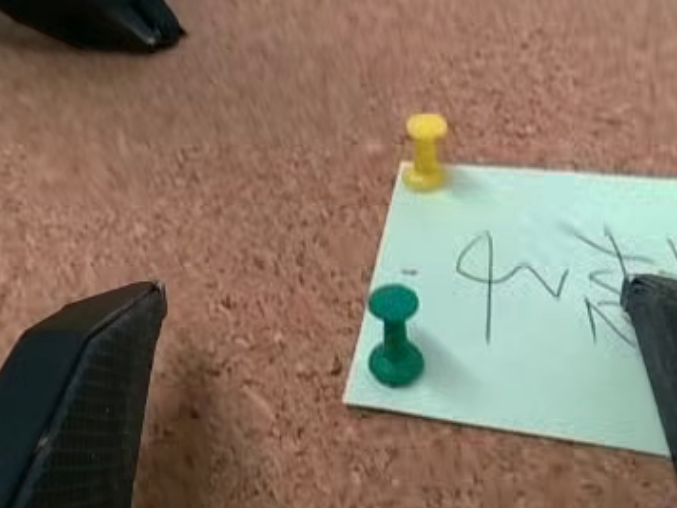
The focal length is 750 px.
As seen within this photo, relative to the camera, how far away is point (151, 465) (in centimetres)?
10.3

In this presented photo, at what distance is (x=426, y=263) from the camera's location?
122 millimetres

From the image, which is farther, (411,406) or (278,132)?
(278,132)

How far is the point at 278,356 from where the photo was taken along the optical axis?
0.372 ft

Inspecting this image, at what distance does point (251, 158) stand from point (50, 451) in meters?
0.09

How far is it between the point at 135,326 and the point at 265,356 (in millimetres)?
24

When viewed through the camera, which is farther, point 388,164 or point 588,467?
point 388,164

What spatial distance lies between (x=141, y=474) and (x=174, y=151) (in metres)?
0.07

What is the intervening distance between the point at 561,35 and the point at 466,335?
81 mm

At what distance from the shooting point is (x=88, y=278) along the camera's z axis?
127 millimetres

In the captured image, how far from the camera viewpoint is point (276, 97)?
0.15m

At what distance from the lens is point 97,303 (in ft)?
0.32

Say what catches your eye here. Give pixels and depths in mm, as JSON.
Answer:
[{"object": "green note", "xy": [522, 332], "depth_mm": 112}, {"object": "yellow pushpin", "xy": [426, 147], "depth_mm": 127}, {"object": "green pushpin", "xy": [392, 335], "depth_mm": 104}]

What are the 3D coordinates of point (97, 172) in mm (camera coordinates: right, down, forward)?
(-47, -16, 145)

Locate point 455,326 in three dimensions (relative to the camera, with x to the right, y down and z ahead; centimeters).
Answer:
(1.8, 1.1, 11.3)

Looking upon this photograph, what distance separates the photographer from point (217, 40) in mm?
172

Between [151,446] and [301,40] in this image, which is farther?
[301,40]

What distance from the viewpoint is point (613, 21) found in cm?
16.1
